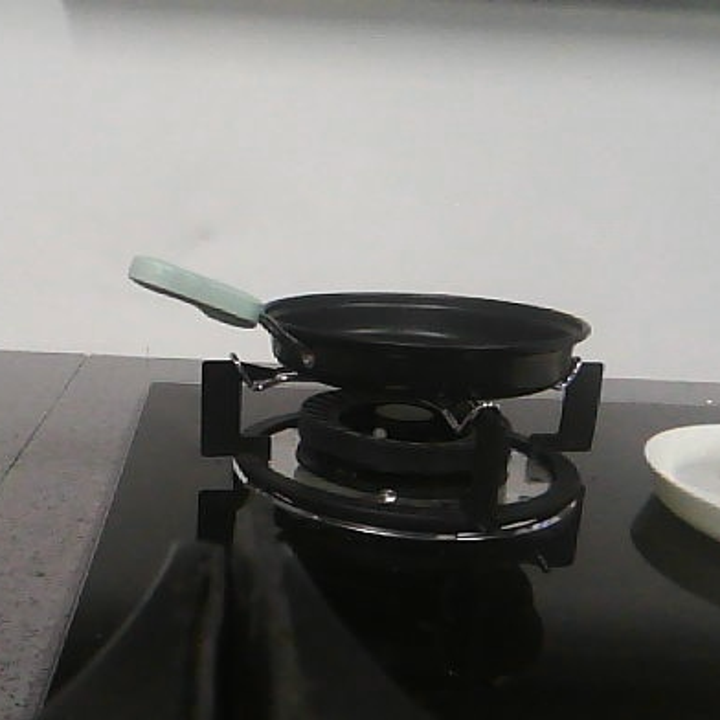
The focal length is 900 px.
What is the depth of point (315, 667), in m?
0.085
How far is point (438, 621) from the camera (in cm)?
33.7
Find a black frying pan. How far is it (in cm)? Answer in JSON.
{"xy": [522, 357], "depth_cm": 39.4}
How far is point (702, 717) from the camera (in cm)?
28.7
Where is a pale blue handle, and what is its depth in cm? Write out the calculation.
Location: (228, 303)
Endpoints: (130, 265), (260, 317)
Apparent size = √((260 - 130)² + (317 - 265)²) = 140 px
Actual size ≈ 6.3 cm
Depth = focal length × actual size / apparent size = 900 × 6.3 / 140 = 40.5 cm
